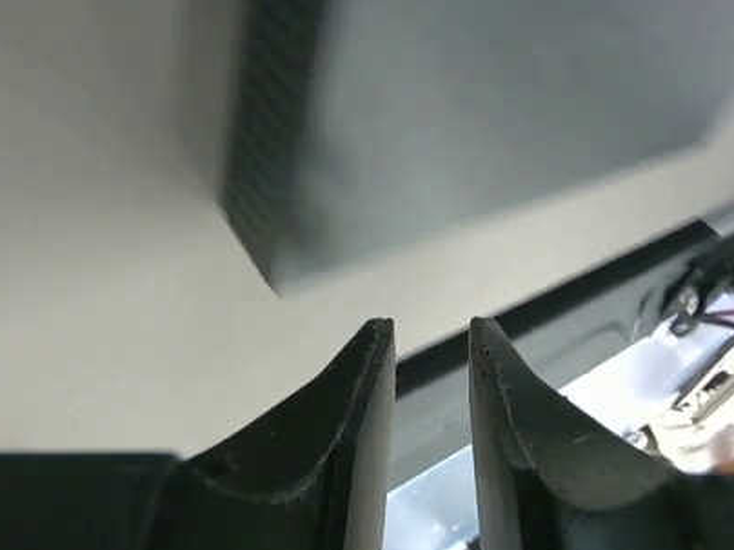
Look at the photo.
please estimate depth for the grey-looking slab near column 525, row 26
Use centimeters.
12.6 centimeters.
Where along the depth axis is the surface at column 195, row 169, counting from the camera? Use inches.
5.7 inches.
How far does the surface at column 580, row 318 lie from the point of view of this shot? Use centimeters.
38.9 centimeters.
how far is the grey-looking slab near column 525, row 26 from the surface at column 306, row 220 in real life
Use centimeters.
5.5 centimeters.
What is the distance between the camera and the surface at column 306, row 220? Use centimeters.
13.8 centimeters.
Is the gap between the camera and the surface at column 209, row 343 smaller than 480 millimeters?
Yes.
